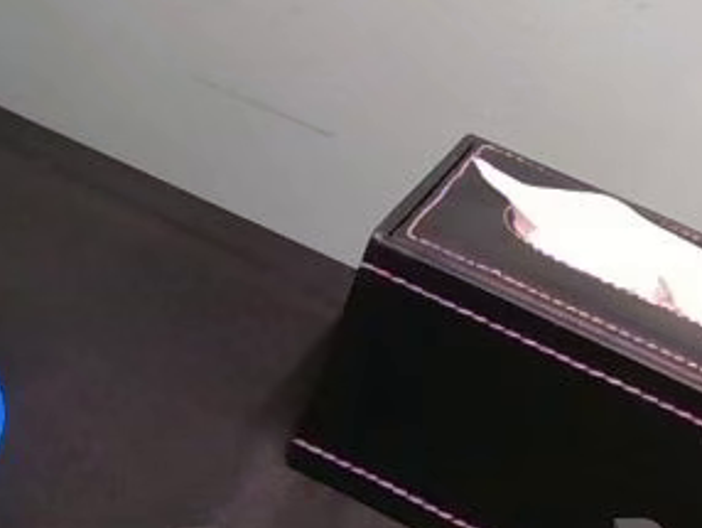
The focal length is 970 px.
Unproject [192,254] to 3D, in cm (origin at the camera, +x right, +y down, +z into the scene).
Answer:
(-7.1, -0.5, 43.6)

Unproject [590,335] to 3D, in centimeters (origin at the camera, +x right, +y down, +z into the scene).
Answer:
(7.0, 2.1, 28.3)

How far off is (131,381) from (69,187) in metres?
0.138

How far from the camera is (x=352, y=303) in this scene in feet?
0.997

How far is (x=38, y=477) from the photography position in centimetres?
29.9

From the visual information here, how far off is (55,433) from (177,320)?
0.279 feet

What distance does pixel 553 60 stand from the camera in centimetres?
65.2

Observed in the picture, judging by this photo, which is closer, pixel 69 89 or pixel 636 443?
pixel 636 443

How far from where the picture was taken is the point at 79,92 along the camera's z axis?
78.8 cm

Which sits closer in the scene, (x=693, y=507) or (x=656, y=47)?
(x=693, y=507)

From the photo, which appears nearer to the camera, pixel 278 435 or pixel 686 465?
pixel 686 465

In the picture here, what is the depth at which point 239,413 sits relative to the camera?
35.3 cm

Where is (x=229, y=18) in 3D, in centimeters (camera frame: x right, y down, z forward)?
(-9.1, -18.5, 72.2)

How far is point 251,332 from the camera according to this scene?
1.310ft

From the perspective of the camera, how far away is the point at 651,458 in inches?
11.35

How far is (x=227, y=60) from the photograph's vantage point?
0.734 m

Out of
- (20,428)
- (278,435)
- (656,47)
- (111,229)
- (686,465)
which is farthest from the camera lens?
(656,47)

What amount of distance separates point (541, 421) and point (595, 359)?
2.8cm

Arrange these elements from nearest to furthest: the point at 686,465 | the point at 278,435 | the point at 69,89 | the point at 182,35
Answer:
the point at 686,465
the point at 278,435
the point at 182,35
the point at 69,89

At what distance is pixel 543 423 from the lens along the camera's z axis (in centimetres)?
29.6

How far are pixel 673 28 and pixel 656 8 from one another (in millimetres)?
17

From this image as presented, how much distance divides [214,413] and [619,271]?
0.496 ft

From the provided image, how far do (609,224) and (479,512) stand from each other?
11.0 centimetres
